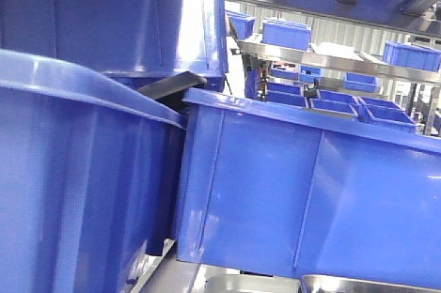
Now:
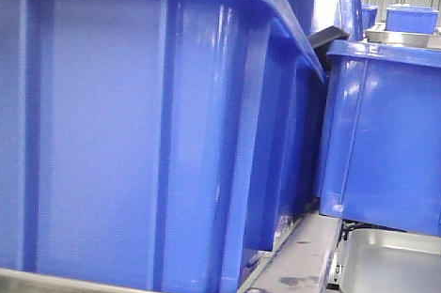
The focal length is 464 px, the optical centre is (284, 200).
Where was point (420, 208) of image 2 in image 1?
[276, 251]
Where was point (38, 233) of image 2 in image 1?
out of view
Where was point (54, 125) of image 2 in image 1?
out of view
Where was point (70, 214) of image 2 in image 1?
out of view
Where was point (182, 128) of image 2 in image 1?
out of view
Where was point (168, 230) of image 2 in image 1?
out of view
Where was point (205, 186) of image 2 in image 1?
[17, 288]
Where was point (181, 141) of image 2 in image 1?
out of view
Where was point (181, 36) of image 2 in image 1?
out of view
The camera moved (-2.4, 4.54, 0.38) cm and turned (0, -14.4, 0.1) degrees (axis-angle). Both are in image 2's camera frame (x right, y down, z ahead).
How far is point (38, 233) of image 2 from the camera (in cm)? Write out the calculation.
In image 1: out of view, so can't triangulate
Depth ≈ 23.4 cm
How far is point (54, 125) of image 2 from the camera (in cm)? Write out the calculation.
In image 1: out of view, so can't triangulate
Depth ≈ 22.4 cm
